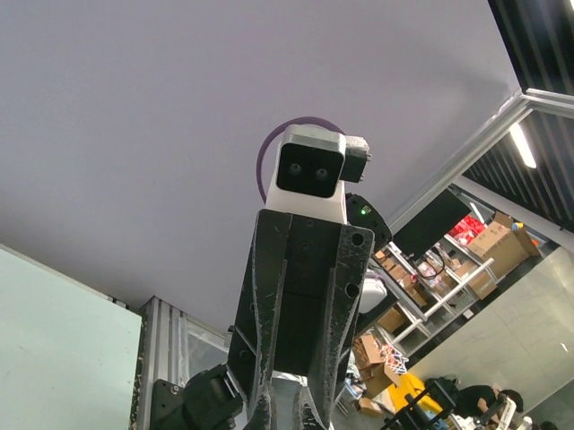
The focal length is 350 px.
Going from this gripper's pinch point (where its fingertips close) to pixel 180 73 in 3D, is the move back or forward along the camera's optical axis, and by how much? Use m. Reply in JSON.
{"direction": "forward", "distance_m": 0.362}

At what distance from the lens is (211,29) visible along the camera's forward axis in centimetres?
49.4

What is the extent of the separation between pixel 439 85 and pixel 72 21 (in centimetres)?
60.3

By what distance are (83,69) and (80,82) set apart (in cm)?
2.0

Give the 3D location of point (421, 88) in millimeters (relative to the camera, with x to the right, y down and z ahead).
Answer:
(245, -241, 646)

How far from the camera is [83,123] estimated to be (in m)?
0.520

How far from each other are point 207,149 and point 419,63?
0.404 m

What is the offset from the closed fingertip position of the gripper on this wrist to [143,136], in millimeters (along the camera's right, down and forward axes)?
(-227, -144, 393)

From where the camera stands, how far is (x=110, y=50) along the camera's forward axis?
485 millimetres

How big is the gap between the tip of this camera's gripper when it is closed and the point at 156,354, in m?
0.118

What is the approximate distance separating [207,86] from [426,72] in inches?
15.49

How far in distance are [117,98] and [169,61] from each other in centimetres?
9.6

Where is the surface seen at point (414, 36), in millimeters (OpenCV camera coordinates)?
(214, -311, 595)

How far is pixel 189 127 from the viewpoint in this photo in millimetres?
549

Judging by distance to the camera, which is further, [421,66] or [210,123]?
[421,66]

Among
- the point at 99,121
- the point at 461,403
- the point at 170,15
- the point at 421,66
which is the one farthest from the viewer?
the point at 421,66

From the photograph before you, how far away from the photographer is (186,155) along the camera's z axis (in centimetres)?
56.7

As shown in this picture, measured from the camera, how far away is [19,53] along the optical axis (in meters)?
0.472

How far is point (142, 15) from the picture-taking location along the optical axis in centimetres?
47.3

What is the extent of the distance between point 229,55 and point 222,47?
0.54 inches

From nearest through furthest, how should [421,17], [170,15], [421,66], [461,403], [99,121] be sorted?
1. [461,403]
2. [170,15]
3. [99,121]
4. [421,17]
5. [421,66]

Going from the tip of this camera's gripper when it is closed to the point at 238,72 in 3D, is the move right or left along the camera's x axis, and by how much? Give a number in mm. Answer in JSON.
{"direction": "left", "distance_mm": 77}

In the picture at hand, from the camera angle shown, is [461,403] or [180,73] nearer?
[461,403]

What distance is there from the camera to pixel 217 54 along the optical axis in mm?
510

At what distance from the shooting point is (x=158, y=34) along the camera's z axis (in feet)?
1.591

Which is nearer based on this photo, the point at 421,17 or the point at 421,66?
the point at 421,17

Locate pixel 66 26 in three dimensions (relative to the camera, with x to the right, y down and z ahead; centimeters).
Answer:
(-30.0, -25.7, 46.6)
